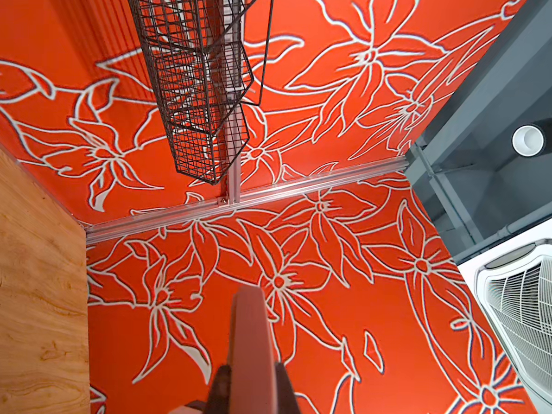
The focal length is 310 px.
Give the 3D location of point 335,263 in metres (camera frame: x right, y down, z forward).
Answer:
(0.154, 0.139, 0.858)

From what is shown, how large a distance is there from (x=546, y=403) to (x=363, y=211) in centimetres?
194.7

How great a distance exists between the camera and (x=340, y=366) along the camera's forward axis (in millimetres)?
751

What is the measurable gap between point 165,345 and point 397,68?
2.498ft

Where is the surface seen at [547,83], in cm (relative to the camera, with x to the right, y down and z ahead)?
(184.1, -79.0, 233.7)

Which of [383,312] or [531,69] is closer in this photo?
[383,312]

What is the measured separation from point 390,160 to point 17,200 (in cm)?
93.9

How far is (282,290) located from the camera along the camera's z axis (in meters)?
0.811

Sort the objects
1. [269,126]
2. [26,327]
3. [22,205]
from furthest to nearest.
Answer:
[269,126], [22,205], [26,327]

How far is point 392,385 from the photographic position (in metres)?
0.747

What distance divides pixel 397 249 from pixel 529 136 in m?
1.331

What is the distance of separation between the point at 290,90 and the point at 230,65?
15.8 centimetres

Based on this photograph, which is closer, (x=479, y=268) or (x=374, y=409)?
(x=374, y=409)

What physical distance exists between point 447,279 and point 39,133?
975 millimetres

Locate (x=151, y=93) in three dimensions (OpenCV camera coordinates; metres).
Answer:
(-0.214, -0.182, 0.511)

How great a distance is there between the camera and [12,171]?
470 mm

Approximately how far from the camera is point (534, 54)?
1977mm

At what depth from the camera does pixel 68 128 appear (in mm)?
507

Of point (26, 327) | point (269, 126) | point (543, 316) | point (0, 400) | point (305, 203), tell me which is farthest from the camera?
point (543, 316)

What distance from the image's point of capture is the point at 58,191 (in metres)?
0.625

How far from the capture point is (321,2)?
0.474 metres

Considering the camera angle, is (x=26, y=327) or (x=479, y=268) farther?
(x=479, y=268)

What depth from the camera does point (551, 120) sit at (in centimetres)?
167.9
